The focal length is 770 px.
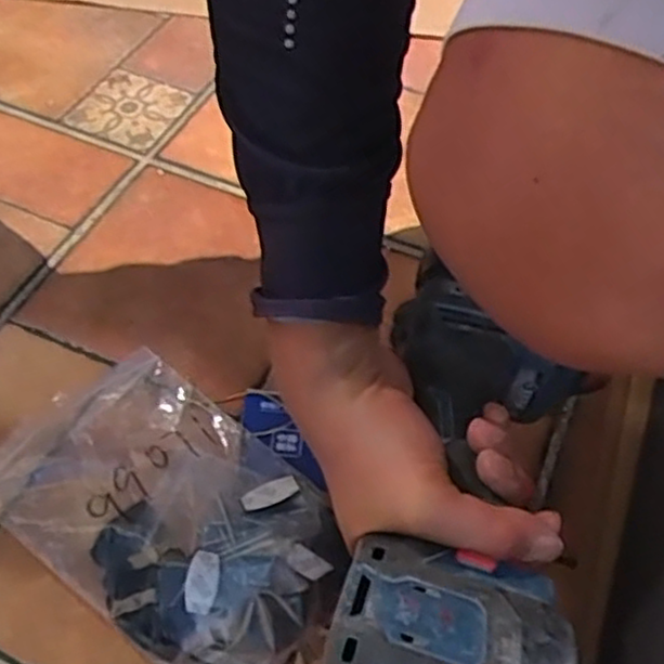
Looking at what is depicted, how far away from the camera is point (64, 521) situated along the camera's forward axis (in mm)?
431

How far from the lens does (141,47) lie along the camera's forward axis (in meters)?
0.759

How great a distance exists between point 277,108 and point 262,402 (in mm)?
254

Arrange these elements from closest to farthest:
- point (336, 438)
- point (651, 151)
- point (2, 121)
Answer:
point (651, 151), point (336, 438), point (2, 121)

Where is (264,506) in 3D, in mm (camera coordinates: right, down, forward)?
(-40, 105, 456)

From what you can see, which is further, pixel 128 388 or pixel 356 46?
pixel 128 388

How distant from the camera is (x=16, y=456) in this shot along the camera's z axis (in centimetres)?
45.5

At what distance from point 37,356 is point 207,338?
0.121m

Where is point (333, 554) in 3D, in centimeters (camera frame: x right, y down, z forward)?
(0.1, 13.0, 44.6)

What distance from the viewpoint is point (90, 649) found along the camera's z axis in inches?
16.37

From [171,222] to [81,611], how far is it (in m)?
0.313

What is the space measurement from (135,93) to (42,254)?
20.6cm

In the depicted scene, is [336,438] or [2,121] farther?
[2,121]

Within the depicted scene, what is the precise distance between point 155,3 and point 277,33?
0.573m

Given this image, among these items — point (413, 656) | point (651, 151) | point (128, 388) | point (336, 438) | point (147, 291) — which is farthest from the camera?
point (147, 291)

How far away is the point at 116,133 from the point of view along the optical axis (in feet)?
2.234

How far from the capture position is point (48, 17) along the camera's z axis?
2.546 feet

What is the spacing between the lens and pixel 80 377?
52.6 cm

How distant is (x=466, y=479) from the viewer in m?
0.347

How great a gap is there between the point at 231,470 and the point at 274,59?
0.269 metres

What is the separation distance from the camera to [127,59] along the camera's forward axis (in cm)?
74.8

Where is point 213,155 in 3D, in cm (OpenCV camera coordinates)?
(-10.4, -15.5, 67.4)

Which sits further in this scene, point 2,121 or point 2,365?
point 2,121
